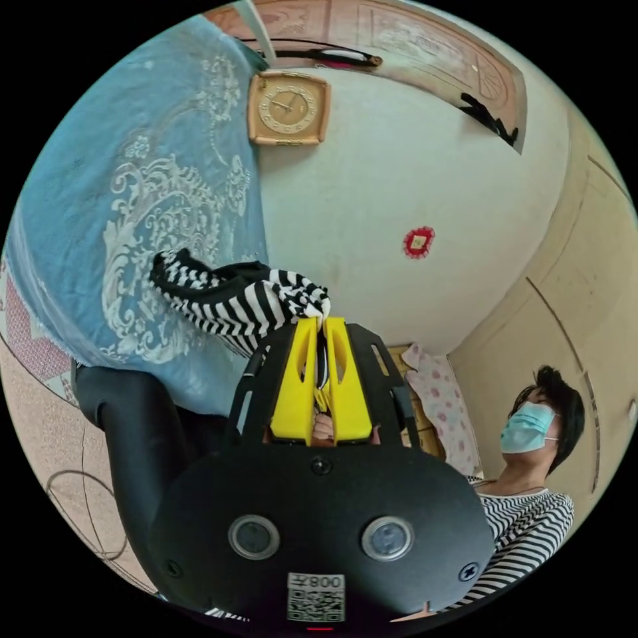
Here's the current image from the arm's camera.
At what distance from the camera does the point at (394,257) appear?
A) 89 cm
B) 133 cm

B

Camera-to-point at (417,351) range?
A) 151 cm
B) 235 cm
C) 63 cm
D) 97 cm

B

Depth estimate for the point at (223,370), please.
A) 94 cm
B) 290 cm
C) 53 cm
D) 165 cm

C

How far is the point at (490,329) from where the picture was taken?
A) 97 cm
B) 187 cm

B

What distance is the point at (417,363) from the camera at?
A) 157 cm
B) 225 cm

B

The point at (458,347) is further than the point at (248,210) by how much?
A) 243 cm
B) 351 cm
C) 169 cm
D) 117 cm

C

